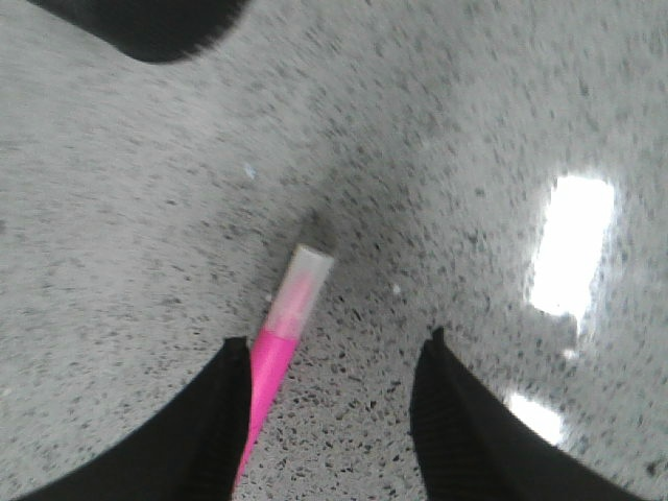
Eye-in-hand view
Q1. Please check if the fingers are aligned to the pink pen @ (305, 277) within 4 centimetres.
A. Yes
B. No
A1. A.

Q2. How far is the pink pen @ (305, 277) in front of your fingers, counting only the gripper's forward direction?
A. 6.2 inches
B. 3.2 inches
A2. B.

